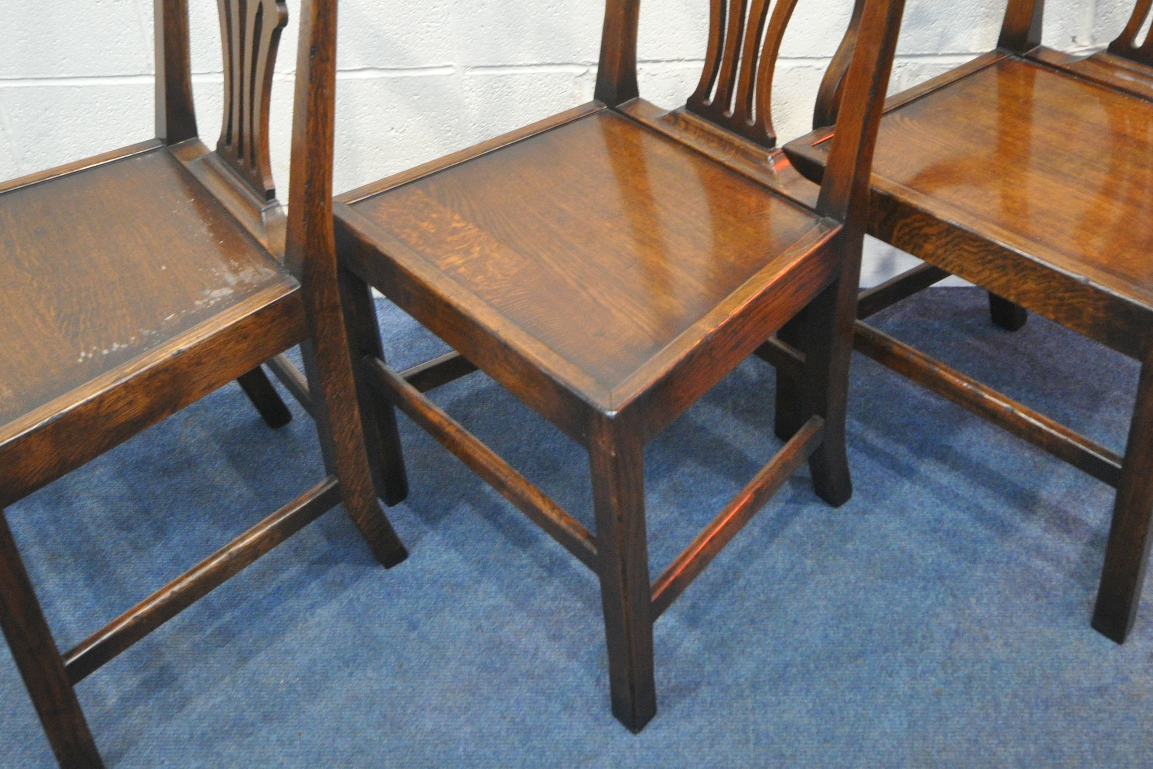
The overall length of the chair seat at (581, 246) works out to 0.51 meters.
